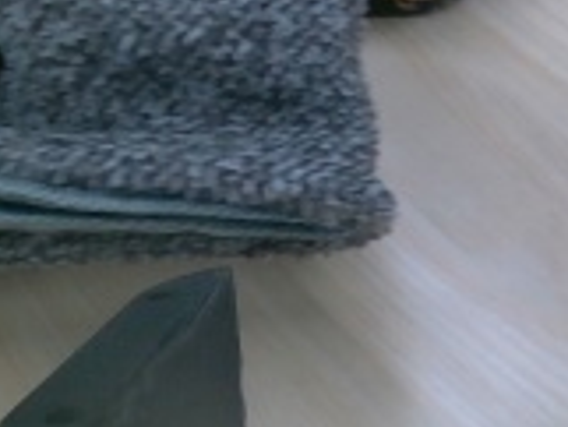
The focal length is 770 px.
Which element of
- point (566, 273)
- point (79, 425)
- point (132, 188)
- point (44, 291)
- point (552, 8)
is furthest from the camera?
point (552, 8)

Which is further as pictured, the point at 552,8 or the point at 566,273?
the point at 552,8

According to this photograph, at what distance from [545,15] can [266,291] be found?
120 mm

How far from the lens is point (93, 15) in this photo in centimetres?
12.9

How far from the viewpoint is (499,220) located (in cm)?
18.4

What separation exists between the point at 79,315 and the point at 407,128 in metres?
0.093

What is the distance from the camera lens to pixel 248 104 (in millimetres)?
134

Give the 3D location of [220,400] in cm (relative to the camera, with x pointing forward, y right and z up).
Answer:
(9.3, -0.7, -2.2)

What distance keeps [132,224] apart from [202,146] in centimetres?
1.7

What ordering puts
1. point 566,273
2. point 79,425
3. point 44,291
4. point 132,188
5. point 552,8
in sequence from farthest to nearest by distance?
point 552,8 → point 44,291 → point 566,273 → point 132,188 → point 79,425

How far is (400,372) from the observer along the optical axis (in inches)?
6.50

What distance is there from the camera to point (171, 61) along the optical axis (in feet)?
0.429

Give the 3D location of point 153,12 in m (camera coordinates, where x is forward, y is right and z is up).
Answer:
(0.127, -0.019, 0.031)

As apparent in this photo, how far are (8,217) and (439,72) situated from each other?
13.0 centimetres

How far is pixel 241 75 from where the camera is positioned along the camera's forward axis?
5.19 inches

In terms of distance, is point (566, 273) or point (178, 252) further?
point (566, 273)

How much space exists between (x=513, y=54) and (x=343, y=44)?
9.9 cm

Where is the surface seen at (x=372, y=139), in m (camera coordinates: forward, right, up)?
(0.135, 0.016, 0.013)

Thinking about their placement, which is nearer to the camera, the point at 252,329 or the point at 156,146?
the point at 156,146

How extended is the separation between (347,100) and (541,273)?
71mm

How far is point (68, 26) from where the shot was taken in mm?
130

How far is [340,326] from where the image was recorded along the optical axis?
0.573 ft

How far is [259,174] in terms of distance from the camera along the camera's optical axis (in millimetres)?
126
